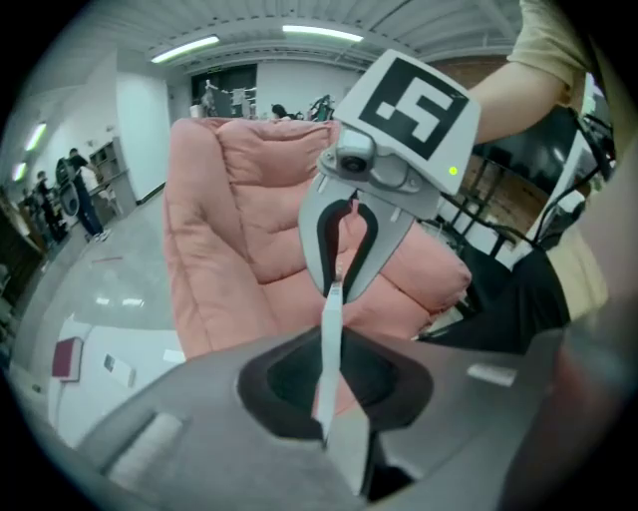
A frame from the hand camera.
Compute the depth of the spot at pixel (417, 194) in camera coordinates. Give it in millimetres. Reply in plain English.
In this image, the depth of the spot at pixel (417, 194) is roughly 104 millimetres.
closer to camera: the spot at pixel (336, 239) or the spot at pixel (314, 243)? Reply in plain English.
From the camera's viewpoint, the closer of the spot at pixel (336, 239) and the spot at pixel (314, 243) is the spot at pixel (314, 243).
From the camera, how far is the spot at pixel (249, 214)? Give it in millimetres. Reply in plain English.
The distance between the lens and the spot at pixel (249, 214) is 385 millimetres.
